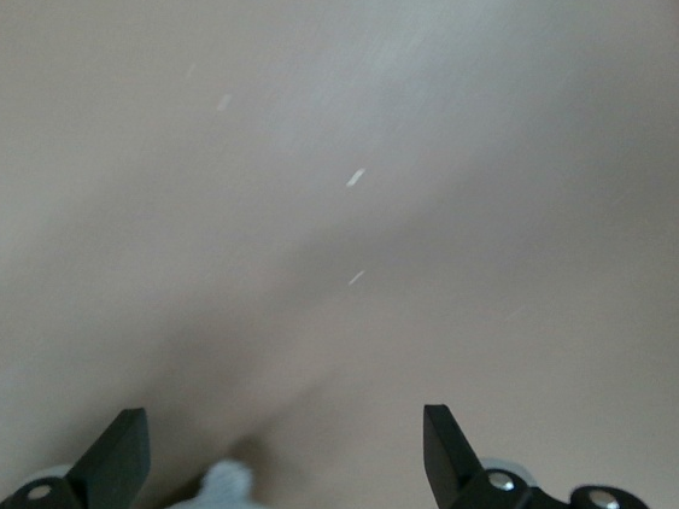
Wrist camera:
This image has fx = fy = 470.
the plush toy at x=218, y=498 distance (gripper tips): 13.3 cm
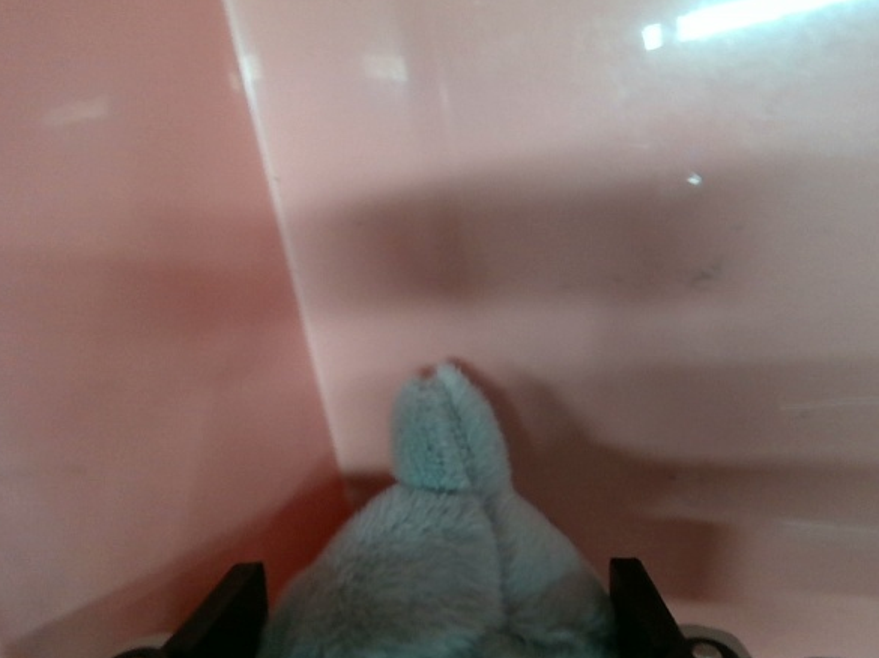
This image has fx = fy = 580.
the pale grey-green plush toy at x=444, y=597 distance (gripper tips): 3.5 cm
